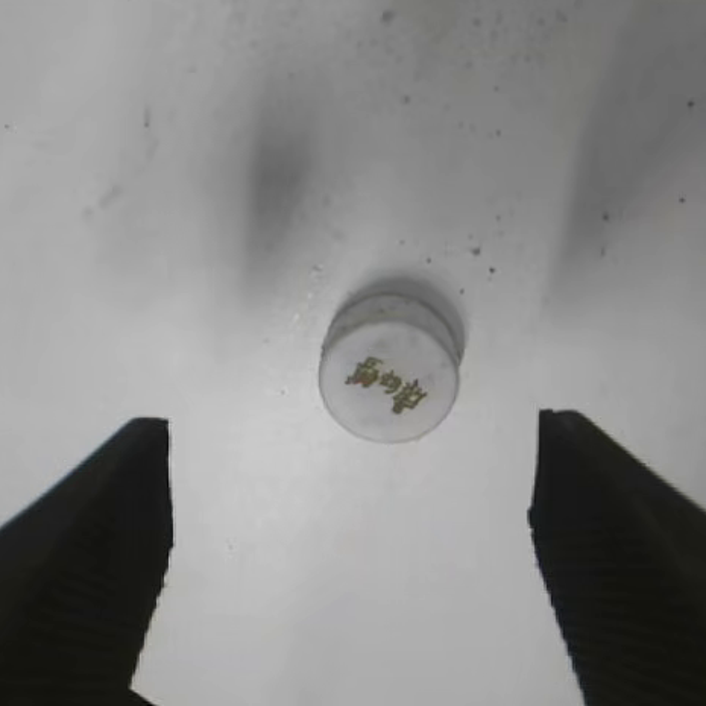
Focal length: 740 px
gripper translation to the cap at x=390, y=375 - right 8mm, up 1mm, forward 29mm
